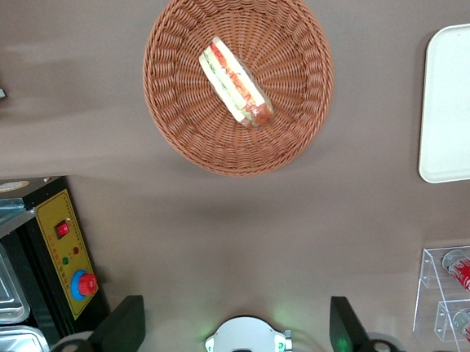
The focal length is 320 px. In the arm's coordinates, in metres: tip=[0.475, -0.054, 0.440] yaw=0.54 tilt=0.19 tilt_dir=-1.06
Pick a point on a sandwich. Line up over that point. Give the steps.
Sandwich: at (229, 77)
Going straight down, the gripper lands at: (256, 146)
Gap right in the picture: about -0.035 m
Gap up in the picture: about 0.114 m
Picture right, in the arm's axes = (cos(yaw), sin(yaw)) = (cos(0.54), sin(0.54)) = (0.858, 0.514)
Picture up, in the arm's axes = (-sin(yaw), cos(yaw)) = (-0.514, 0.858)
Move = gap right * picture right + gap up * picture up = -0.035 * (0.858, 0.514) + 0.114 * (-0.514, 0.858) = (-0.089, 0.080) m
New position = tip + move = (0.475, -0.054) + (-0.089, 0.080) = (0.386, 0.026) m
Distance to move = sqrt((-0.089)^2 + 0.080^2) = 0.120 m
Lined up to begin with (within 0.02 m)? 0.120 >= 0.02, so no
